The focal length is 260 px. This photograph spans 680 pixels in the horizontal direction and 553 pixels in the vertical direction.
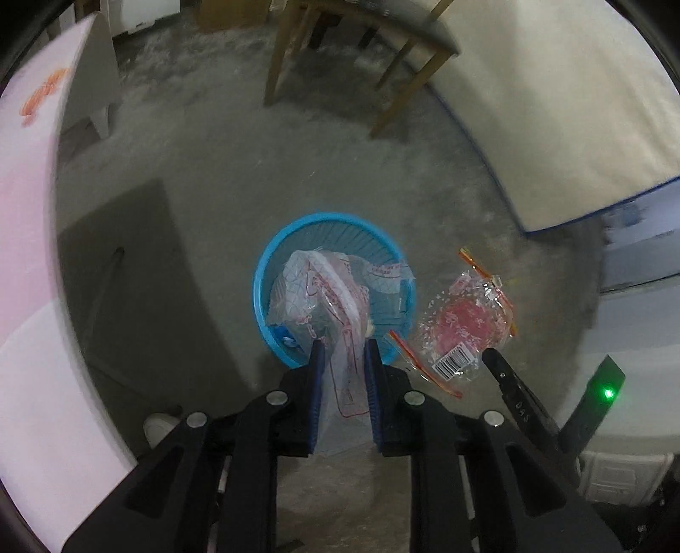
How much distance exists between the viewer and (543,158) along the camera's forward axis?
0.685m

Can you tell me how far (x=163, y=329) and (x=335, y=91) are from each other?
85.9 centimetres

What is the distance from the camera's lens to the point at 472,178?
2.867 feet

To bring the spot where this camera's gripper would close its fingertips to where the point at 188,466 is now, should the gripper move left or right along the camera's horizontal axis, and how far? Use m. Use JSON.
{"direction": "left", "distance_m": 0.038}

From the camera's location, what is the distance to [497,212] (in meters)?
0.892

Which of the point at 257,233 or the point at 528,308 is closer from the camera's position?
the point at 257,233

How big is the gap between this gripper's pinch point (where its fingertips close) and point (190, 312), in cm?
45.4

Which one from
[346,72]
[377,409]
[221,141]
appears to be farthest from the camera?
[346,72]

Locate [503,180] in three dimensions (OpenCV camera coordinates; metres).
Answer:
(0.700, -0.452, 0.904)

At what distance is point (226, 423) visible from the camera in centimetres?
6.9

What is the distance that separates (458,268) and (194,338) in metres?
0.735

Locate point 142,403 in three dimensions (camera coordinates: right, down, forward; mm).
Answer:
(-418, 249, 392)

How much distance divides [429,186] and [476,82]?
22.82 inches

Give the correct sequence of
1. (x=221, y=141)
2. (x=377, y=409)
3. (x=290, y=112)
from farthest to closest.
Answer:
(x=290, y=112)
(x=221, y=141)
(x=377, y=409)

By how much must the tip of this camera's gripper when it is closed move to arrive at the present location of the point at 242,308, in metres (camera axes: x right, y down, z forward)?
(-0.202, 0.013, 0.378)

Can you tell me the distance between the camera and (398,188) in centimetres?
71.4

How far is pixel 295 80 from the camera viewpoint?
660 mm

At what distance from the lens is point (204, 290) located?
0.484 meters

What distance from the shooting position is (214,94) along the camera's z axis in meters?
0.553

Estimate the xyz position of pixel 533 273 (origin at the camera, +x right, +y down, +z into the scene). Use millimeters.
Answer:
(855, -52, 933)

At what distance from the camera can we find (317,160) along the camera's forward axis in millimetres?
634

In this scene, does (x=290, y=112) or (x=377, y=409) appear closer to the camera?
(x=377, y=409)

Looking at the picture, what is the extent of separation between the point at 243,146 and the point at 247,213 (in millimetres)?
196

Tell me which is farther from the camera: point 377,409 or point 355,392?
point 355,392

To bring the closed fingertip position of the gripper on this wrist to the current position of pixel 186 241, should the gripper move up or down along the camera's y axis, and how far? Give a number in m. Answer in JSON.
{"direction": "up", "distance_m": 0.127}

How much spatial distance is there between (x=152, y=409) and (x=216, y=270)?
13.32 inches

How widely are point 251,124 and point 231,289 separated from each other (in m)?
0.447
